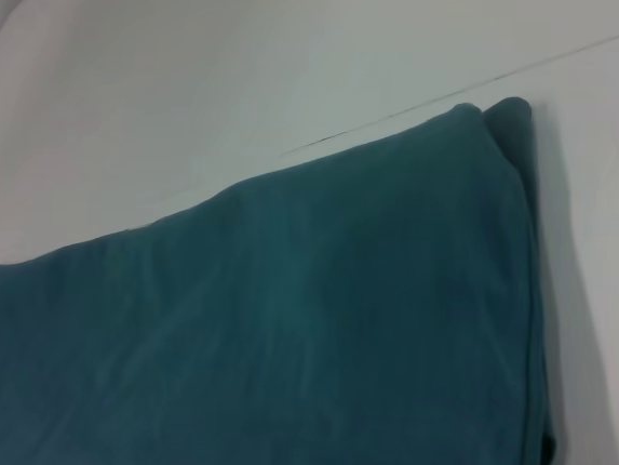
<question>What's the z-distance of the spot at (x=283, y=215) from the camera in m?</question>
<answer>0.384</answer>
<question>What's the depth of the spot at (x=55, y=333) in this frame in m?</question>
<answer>0.449</answer>
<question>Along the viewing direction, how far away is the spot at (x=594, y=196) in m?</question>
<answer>0.280</answer>
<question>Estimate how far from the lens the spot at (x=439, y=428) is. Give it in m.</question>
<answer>0.252</answer>
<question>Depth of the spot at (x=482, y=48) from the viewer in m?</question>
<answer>0.376</answer>
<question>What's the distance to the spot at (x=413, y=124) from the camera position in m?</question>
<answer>0.371</answer>
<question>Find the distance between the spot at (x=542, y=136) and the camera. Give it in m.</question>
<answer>0.315</answer>
